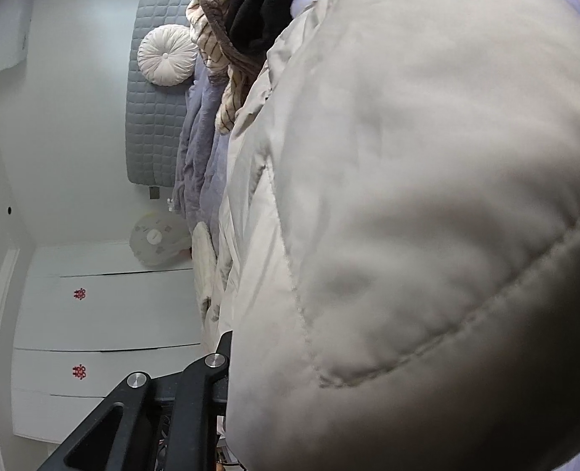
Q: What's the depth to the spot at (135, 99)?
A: Around 1.24 m.
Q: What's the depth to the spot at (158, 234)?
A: Around 2.01 m.
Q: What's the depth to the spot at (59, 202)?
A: Around 1.46 m.
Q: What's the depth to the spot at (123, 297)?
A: Around 1.70 m.
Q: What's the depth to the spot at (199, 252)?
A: Around 0.93 m.
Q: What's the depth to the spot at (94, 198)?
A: Around 1.65 m.
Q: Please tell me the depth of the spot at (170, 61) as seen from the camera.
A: I'd estimate 1.08 m.
